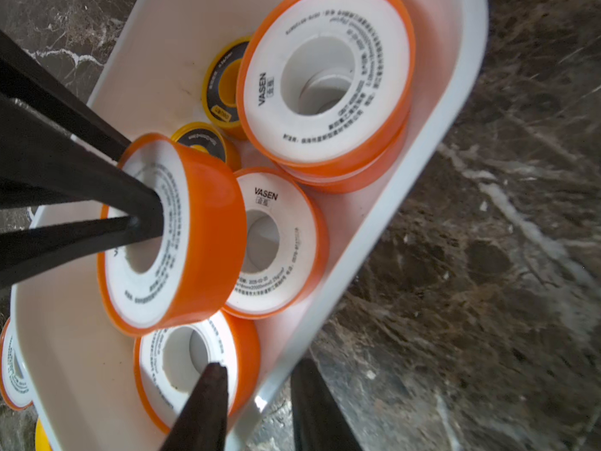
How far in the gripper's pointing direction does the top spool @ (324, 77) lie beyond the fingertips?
7.5 centimetres
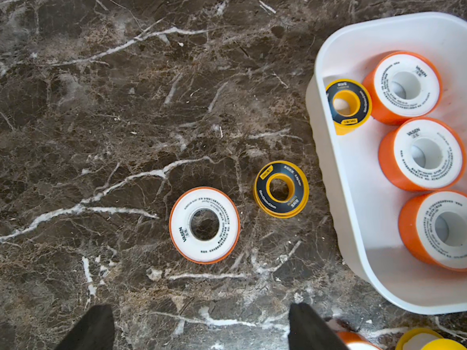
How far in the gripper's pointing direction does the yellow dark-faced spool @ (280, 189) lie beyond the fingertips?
19.2 centimetres
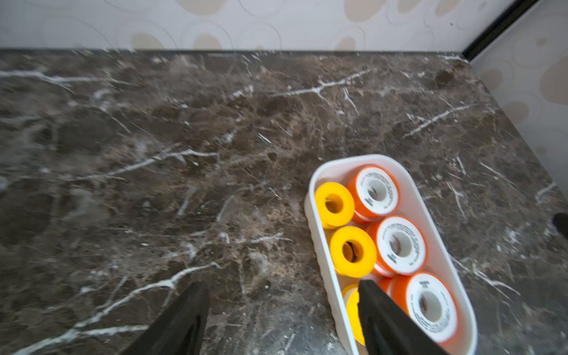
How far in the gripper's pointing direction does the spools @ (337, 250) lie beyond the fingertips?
12.6 centimetres
